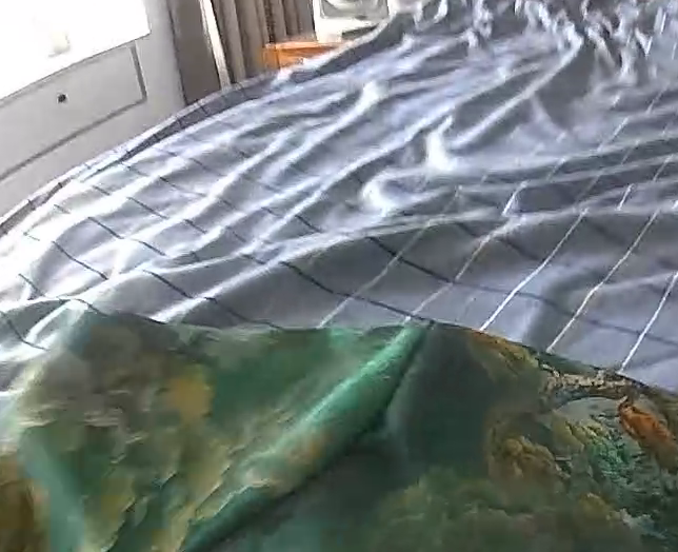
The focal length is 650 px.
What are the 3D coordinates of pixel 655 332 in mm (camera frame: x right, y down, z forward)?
(222, 34, 416)

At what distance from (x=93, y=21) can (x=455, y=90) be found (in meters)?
1.860

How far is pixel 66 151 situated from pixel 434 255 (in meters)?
1.718

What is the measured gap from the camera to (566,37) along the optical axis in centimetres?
117.5

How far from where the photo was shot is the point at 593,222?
0.522m

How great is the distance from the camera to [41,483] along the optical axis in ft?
0.642

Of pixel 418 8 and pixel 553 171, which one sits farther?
pixel 418 8

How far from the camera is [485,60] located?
3.596 ft

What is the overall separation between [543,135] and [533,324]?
38.5 cm

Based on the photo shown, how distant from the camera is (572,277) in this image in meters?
0.479

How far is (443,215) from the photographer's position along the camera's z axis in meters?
0.566

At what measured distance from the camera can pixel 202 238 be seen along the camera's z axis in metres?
0.620

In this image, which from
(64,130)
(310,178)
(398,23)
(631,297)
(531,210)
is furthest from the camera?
(64,130)

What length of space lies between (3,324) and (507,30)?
3.594 feet

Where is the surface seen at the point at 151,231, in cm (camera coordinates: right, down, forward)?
(-19.9, -5.3, 66.3)

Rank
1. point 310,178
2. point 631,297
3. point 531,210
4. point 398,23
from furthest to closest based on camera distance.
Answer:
point 398,23, point 310,178, point 531,210, point 631,297

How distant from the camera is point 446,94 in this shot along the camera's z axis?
93.1cm

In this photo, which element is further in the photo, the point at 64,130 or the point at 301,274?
the point at 64,130

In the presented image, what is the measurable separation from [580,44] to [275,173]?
716mm

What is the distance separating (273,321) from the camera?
48.5cm

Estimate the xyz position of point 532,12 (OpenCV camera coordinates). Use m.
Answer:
(0.379, -0.590, 1.276)

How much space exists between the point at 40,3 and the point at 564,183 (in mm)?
2387
